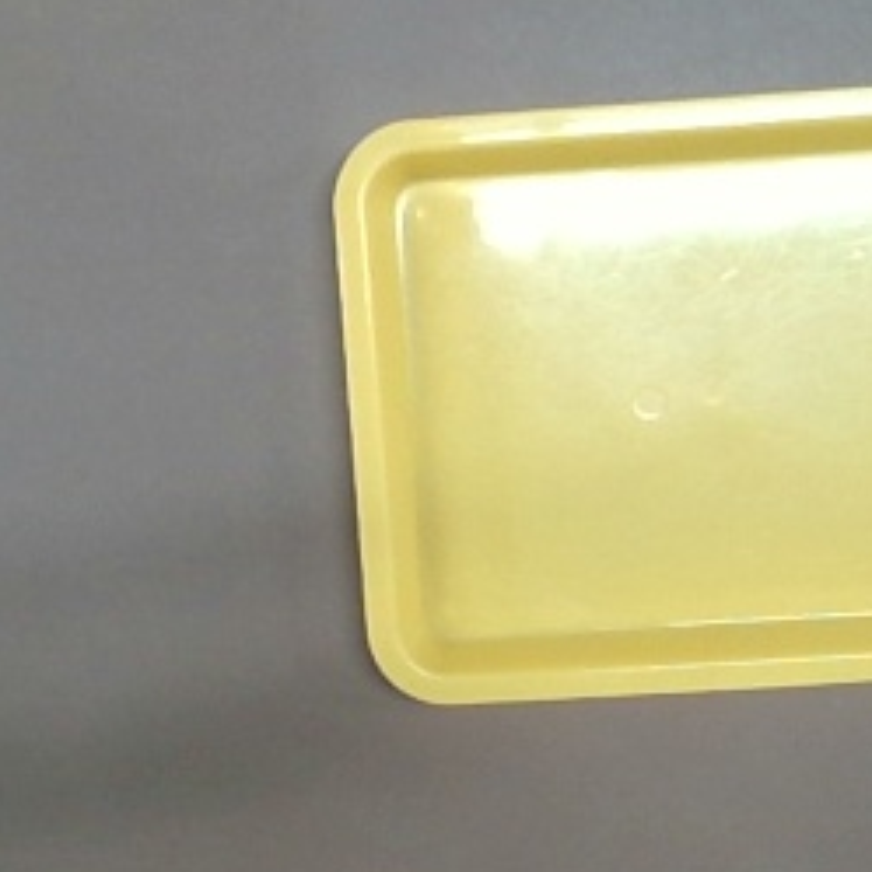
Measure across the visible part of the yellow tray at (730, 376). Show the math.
True size ~ 26.0 cm
Edges: (711, 103), (750, 683)
Apparent size = sqrt((750 - 711)**2 + (683 - 103)**2) = 581 px
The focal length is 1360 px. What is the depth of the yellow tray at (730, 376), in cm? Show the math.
Distance from the camera = focal length * true size / apparent size = 1360 * 26.0 / 581 = 60.9 cm
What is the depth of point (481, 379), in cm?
63.0
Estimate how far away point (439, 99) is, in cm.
61.3
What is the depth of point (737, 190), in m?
0.612
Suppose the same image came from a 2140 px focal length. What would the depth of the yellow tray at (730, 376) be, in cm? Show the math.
Distance from the camera = focal length * true size / apparent size = 2140 * 26.0 / 581 = 95.8 cm
